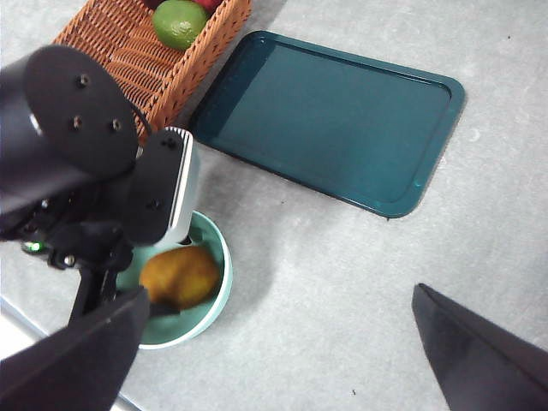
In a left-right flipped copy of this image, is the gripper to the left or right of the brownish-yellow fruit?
Left
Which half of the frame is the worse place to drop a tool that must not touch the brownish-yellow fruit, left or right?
Left
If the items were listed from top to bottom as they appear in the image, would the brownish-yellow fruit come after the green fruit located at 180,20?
Yes
